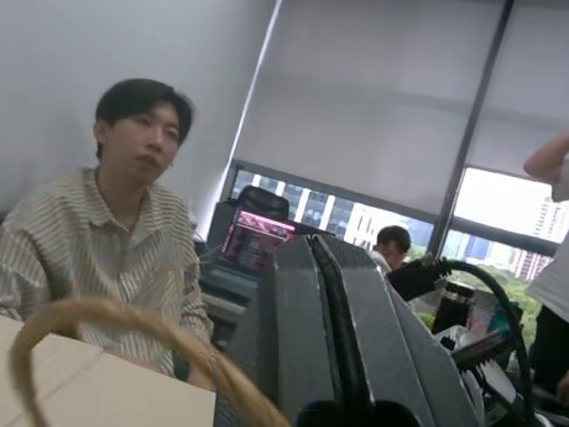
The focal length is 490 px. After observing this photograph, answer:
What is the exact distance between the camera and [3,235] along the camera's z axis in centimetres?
95.3

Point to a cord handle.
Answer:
(104,313)

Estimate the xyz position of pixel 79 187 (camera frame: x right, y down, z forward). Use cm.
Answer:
(-43.3, -5.4, 101.1)

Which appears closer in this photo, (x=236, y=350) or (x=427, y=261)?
(x=236, y=350)

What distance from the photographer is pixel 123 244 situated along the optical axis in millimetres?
1027

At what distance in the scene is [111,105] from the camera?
3.165ft

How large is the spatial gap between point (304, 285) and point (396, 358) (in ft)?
0.055

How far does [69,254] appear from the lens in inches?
39.34

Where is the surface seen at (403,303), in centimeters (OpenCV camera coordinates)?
(1.8, 1.4, 7.7)

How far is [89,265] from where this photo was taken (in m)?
0.996

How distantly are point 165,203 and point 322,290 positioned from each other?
3.527 ft

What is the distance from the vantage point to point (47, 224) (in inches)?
38.65

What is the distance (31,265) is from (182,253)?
12.90 inches

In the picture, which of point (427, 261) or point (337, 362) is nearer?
point (337, 362)

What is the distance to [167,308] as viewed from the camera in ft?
3.577

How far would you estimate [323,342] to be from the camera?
66mm

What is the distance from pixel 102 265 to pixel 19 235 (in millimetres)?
176
